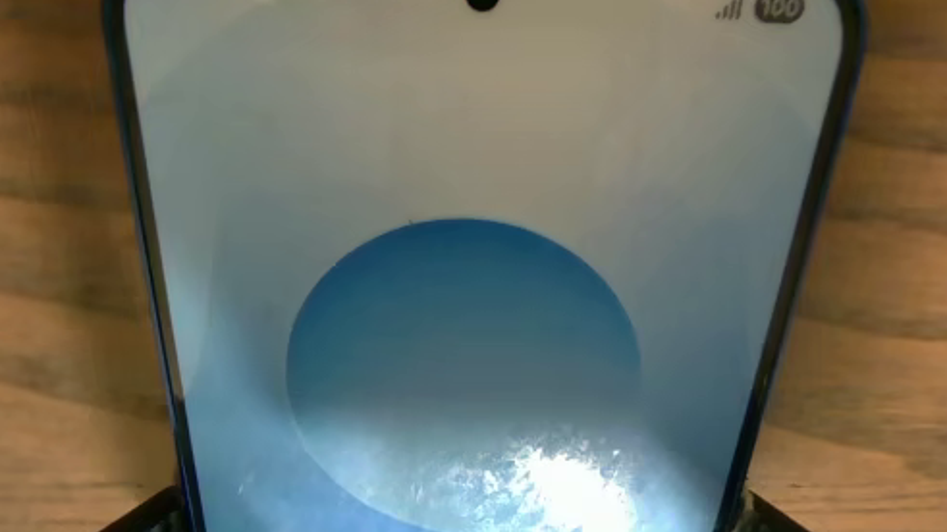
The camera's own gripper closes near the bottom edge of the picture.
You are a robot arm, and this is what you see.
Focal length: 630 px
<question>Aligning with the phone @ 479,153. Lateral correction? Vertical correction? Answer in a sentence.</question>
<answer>Along its own axes, the gripper should go toward the phone @ 479,153 by 0.3 centimeters to the right and 5.7 centimeters up.</answer>
